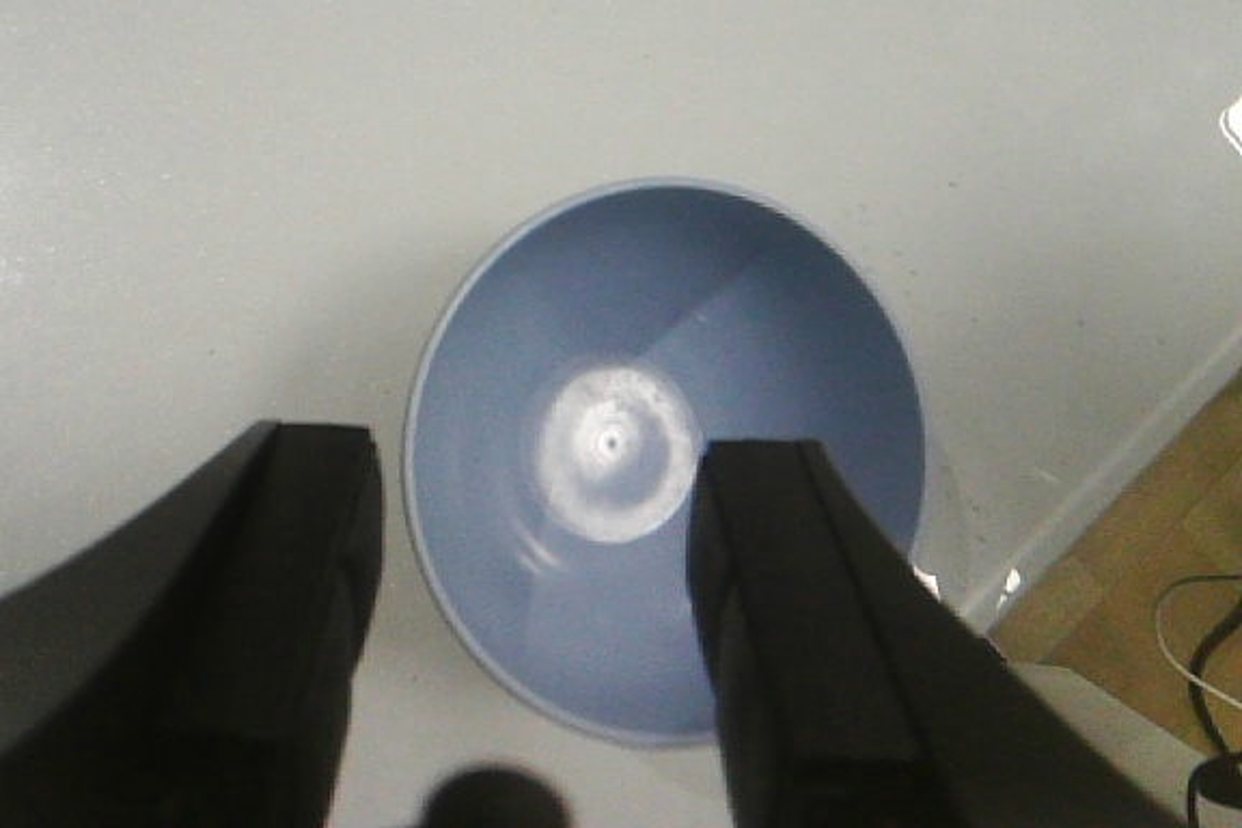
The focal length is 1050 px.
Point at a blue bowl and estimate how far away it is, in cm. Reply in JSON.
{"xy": [660, 320], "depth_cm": 30.4}
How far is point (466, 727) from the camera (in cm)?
29.7
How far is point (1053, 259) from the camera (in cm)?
35.4
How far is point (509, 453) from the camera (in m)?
0.290
